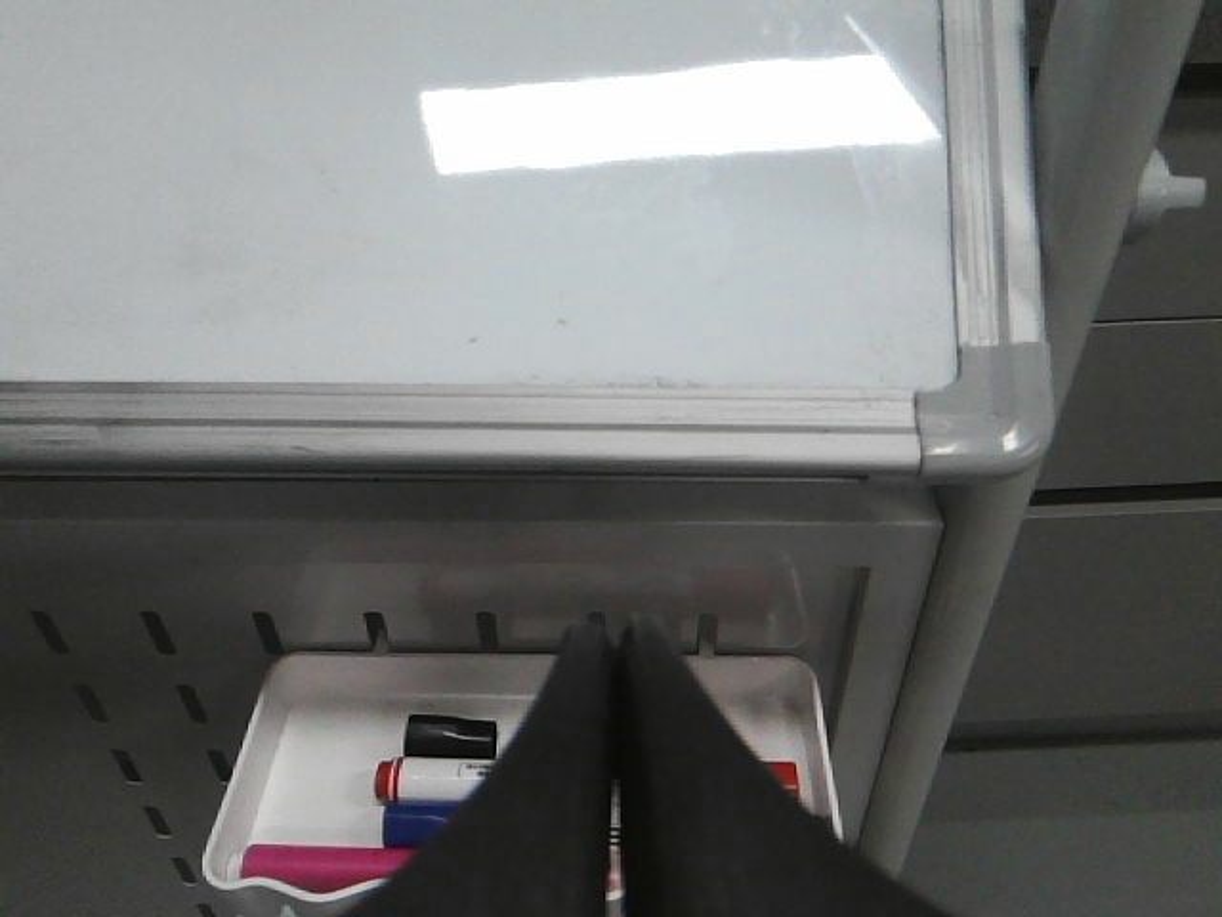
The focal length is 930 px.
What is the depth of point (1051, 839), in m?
1.049
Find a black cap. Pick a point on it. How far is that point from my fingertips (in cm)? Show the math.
Where the fingertips would meet: pixel (624, 692), depth: about 11.7 cm
Black cap: pixel (449, 734), depth: about 33.9 cm
Ahead = object depth - fingertip depth = 33.9 - 11.7 = 22.2 cm
Right of the fingertips: about -6.2 cm
Down from the fingertips: about 7.5 cm
Straight-line distance = sqrt(ahead^2 + right^2 + down^2) = sqrt(22.2^2 + (-6.2)^2 + 7.5^2) = 24.2 cm
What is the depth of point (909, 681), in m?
0.336
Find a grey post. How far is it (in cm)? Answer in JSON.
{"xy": [993, 574], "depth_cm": 29.5}
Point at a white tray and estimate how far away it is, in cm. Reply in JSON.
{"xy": [304, 696], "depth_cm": 34.6}
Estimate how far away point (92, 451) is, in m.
0.223
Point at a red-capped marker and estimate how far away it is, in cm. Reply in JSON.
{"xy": [434, 776], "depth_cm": 32.5}
